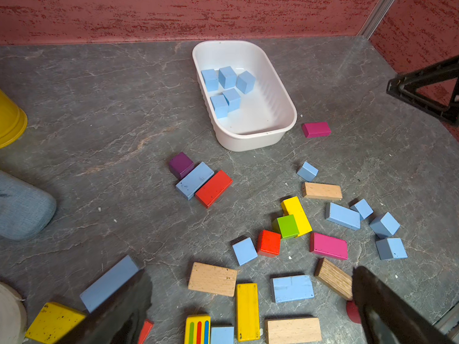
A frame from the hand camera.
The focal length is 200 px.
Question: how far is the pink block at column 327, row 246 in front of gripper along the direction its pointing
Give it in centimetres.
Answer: 18.0cm in the pointing direction.

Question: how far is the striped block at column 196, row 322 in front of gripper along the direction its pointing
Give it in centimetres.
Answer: 7.4cm in the pointing direction.

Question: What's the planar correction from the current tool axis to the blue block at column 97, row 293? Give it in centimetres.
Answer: Move the gripper 18.5cm left and 15.5cm down.

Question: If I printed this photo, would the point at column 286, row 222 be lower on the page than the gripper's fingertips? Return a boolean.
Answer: False.

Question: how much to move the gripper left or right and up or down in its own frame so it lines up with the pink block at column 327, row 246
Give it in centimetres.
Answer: Shift 12.6cm right and 18.0cm down.

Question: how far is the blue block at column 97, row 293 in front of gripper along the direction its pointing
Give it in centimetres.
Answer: 9.0cm in the pointing direction.

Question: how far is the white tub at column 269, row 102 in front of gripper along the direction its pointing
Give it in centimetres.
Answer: 41.3cm in the pointing direction.

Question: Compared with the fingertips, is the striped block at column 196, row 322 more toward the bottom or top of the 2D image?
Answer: The striped block at column 196, row 322 is closer to the bottom edge than the fingertips.

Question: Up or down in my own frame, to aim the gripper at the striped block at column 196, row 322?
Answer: The gripper should go down.

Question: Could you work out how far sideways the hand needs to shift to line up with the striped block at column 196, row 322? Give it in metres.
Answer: That's 0.065m left.

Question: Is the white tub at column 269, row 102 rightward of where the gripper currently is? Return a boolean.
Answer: True

